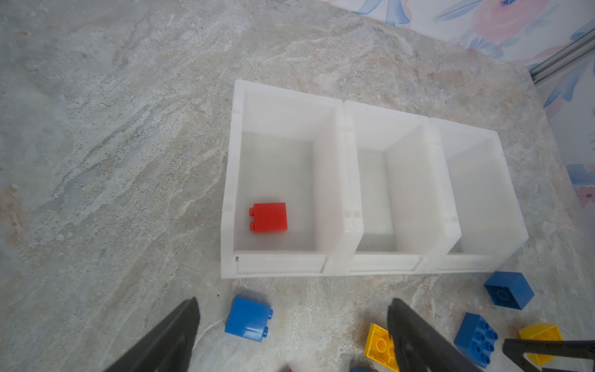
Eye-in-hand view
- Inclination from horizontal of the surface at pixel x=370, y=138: 89 degrees
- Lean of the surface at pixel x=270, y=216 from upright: 88 degrees
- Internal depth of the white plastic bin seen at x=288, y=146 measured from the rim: 7.6 cm
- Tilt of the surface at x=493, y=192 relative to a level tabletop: 88 degrees
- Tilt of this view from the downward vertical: 23 degrees
